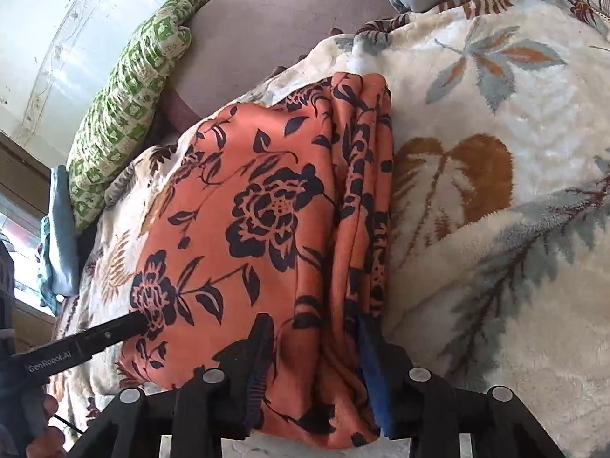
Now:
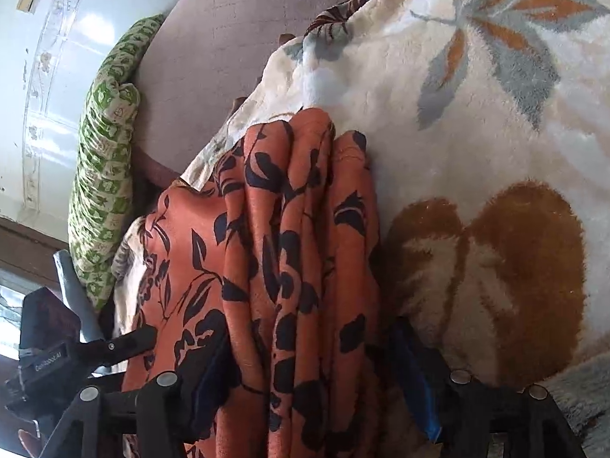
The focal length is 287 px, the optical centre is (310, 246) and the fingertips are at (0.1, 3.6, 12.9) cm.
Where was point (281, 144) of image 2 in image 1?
[357, 86]
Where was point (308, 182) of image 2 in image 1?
[375, 107]
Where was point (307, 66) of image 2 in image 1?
[355, 54]
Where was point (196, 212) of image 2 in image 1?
[264, 119]
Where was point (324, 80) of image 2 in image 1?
[366, 66]
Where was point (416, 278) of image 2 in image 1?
[415, 171]
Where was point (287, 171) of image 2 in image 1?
[358, 97]
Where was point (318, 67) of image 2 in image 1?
[363, 57]
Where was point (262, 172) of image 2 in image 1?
[347, 94]
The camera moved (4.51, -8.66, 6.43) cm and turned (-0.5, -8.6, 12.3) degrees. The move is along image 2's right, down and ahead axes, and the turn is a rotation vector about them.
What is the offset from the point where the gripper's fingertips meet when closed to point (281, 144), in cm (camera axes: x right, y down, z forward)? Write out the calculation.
Match in image 1: (357, 86)
Lens distortion: noticeable, but triangulation still works here
With the camera's turn undone = (357, 86) rotated by (0.5, 8.6, -12.3) degrees = (365, 67)
Shift in x = 365 - 281 = 84 px
Pixels from centre = 365 - 310 = 55 px
Depth = (focal length × move right - pixels from centre × move ahead) / shift = (287 × 4.51 - 55 × 6.43) / 84 = (1294.37 - 353.65) / 84 = 940.72 / 84 = 11.2 cm
Right of the camera ≈ -1.2 cm
Down from the camera ≈ -4.1 cm
From the fingertips = (right, down, depth) - fingertips = (-1.2, -4.1, 11.2) - (0.1, 3.6, 12.9) = (-1.3, -7.7, -1.7) cm
Between the fingers? no
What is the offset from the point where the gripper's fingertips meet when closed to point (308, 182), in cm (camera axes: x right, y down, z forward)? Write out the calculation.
Match in image 1: (375, 107)
Lens distortion: too large to triangulate
Depth ≈ 11.0 cm
Right of the camera = (x - centre x) × depth / focal length = (308 - 310) × 11.0 / 287 = -0.1 cm
Down from the camera = (y - centre y) × depth / focal length = (182 - 246) × 11.0 / 287 = -2.5 cm
From the fingertips = (right, down, depth) - fingertips = (-0.1, -2.5, 11.0) - (0.1, 3.6, 12.9) = (-0.2, -6.1, -1.9) cm
Between the fingers? no
